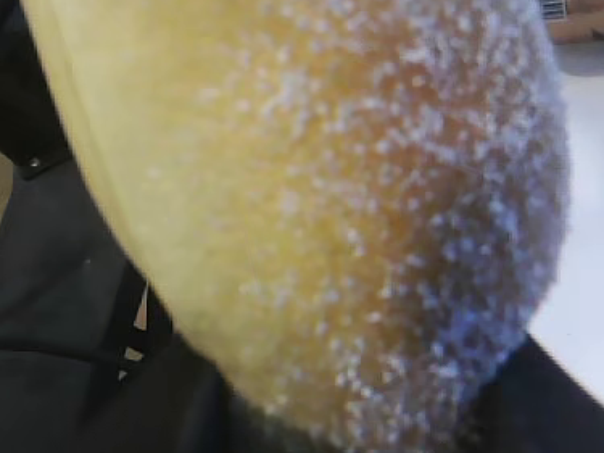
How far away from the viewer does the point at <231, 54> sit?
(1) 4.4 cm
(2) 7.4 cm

2

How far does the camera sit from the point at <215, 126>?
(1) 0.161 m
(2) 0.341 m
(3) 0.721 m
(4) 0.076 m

4

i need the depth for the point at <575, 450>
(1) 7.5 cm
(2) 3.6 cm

1

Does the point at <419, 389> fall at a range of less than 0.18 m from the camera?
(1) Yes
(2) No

1

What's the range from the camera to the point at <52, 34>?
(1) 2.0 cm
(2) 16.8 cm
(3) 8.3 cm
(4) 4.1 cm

3

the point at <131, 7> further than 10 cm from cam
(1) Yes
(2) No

2

